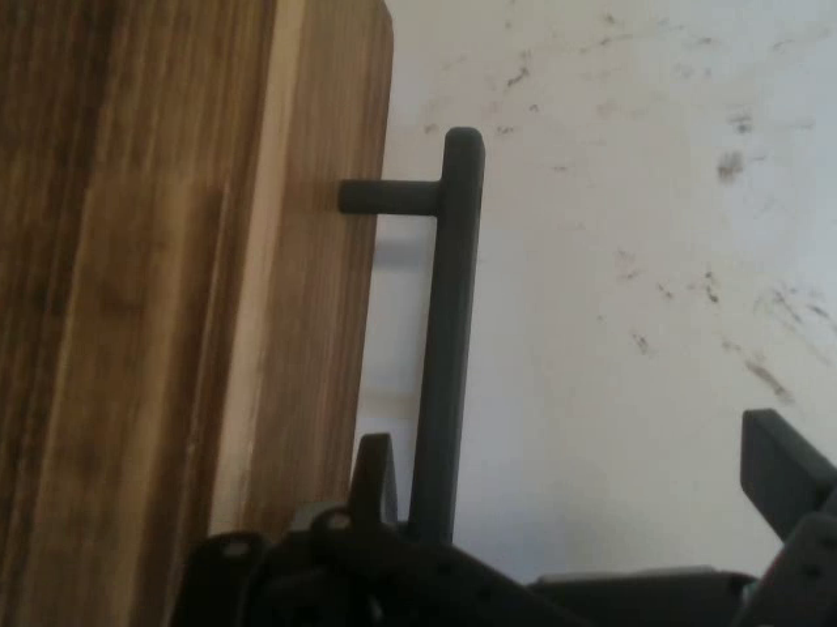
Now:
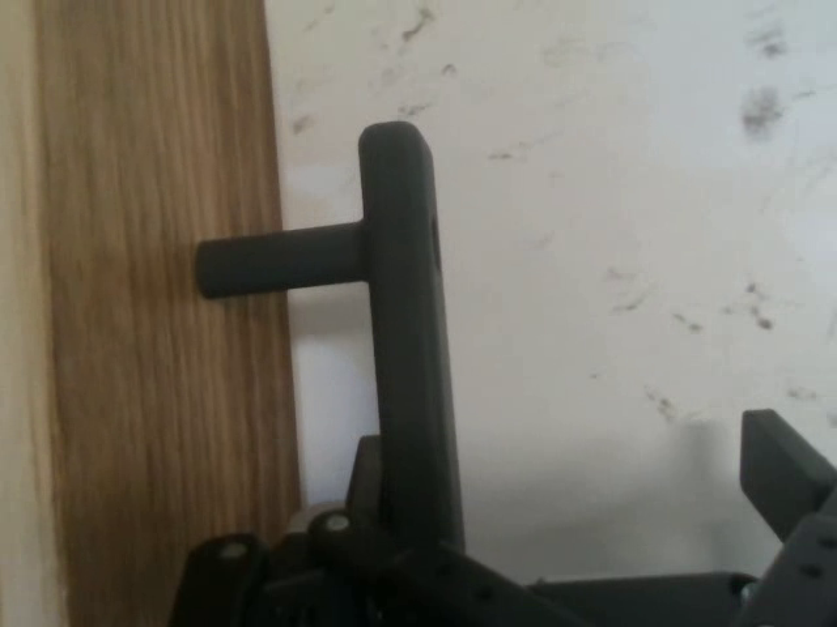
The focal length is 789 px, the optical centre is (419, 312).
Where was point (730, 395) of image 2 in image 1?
[686, 343]
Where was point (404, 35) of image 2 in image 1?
[508, 82]
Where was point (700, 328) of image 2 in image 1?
[672, 296]
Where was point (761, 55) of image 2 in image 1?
[736, 131]
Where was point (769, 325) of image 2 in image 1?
[716, 300]
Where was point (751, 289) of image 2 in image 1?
[708, 275]
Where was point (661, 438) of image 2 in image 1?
[635, 362]
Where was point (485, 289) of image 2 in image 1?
[536, 253]
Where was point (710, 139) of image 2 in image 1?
[696, 178]
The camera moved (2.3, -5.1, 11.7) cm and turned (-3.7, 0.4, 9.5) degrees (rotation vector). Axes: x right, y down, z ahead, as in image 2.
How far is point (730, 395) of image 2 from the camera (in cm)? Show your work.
Match in image 1: (686, 343)
Lens distortion: small
With the camera's turn undone = (686, 343) rotated by (3.7, -0.4, -9.5) degrees = (677, 248)
Parallax in y = 248 - 395 = -147 px
Pixels from centre = 248 - 312 = -64 px
Depth = (focal length * move down - pixels from centre * move ahead) / parallax = (789 * (-5.1) - (-64) * 11.7) / (-147) = (-4023.9 - (-748.8)) / (-147) = -3275.1 / (-147) = 22.3 cm
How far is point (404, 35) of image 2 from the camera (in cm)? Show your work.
Match in image 1: (508, 82)
Lens distortion: small
With the camera's turn undone = (508, 82) rotated by (3.7, -0.4, -9.5) degrees = (460, 15)
Parallax in x = 460 - 404 = 56 px
Pixels from centre = 460 - 419 = 41 px
Depth = (focal length * move right - pixels from centre * move ahead) / parallax = (789 * 2.3 - 41 * 11.7) / 56 = (1814.7 - 479.7) / 56 = 1335 / 56 = 23.8 cm
